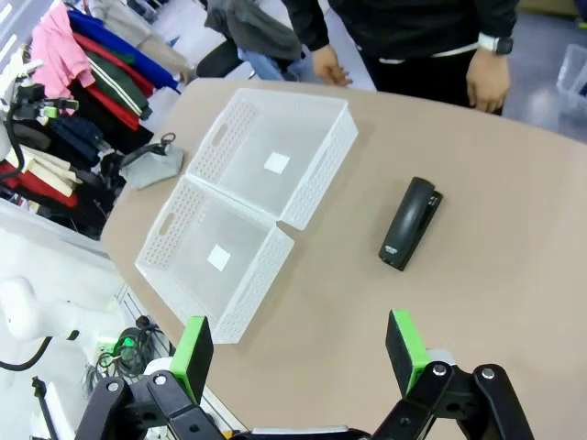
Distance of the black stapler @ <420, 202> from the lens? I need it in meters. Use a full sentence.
The distance between the lens and the black stapler @ <420, 202> is 0.394 meters.
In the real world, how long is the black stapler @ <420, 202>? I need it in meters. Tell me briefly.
Tip to tip, the black stapler @ <420, 202> measures about 0.115 meters.
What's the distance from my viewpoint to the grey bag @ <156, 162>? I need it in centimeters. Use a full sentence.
Relative to the camera, the grey bag @ <156, 162> sits at a depth of 79.2 centimeters.
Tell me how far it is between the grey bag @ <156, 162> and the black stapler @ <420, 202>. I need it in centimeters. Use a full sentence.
The direct distance between the grey bag @ <156, 162> and the black stapler @ <420, 202> works out to 65.9 centimeters.
